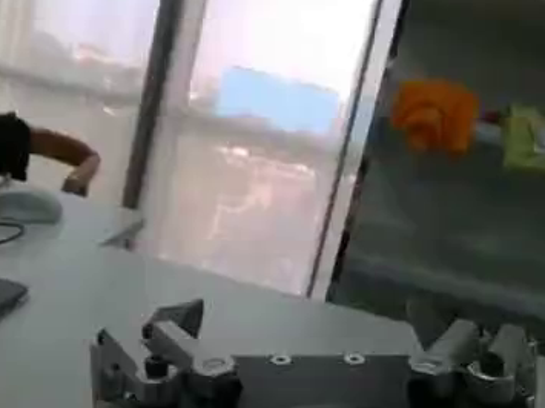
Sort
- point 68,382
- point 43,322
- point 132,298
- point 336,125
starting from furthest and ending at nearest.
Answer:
point 336,125
point 132,298
point 43,322
point 68,382

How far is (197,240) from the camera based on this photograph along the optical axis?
183.9cm

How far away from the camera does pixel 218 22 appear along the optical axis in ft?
5.68

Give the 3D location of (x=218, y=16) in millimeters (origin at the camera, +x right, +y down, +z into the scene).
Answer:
(-185, -650, 1729)

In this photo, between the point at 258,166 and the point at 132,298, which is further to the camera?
the point at 258,166

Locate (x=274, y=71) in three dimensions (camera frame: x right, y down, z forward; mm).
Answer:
(6, -457, 1727)

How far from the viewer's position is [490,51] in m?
1.48

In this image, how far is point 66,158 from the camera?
1675 millimetres

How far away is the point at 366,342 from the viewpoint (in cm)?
55.1

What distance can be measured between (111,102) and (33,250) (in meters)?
1.34

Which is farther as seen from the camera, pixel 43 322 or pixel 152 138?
pixel 152 138

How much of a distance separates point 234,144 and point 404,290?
29.55 inches

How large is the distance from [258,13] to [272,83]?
24.4 cm

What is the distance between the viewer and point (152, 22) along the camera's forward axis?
1.77 meters

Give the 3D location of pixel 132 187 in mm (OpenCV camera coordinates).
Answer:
(-502, -59, 1829)

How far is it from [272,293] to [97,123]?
1432 millimetres

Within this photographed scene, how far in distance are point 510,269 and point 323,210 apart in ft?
2.04

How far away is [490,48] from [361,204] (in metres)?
0.60

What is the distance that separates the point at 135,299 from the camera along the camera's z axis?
20.72 inches

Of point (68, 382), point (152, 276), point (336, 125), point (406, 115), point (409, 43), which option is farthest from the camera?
point (336, 125)

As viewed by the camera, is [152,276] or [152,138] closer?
[152,276]

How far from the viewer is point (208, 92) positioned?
5.803 feet

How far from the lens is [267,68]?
1.73 m
